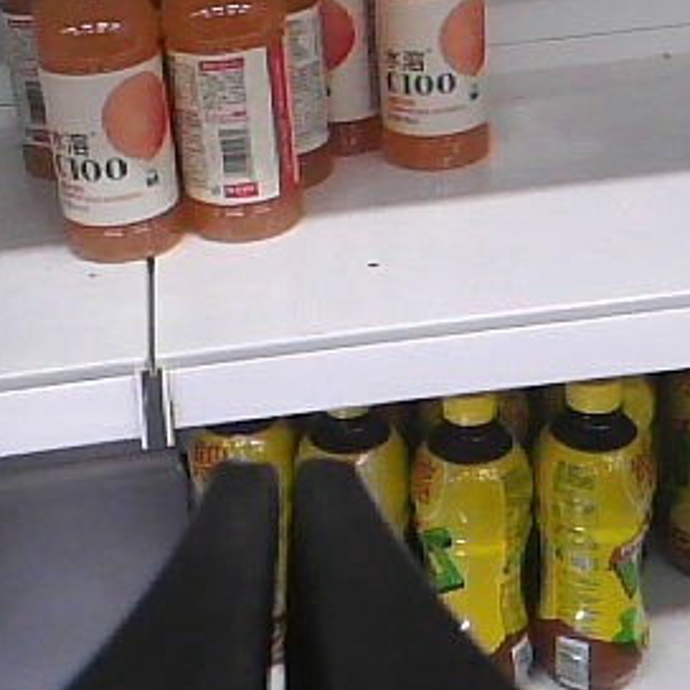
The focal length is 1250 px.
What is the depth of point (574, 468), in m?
0.689
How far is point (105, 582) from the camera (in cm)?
88.0
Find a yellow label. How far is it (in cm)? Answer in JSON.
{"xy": [470, 506], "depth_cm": 68.9}
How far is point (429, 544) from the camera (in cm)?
71.2
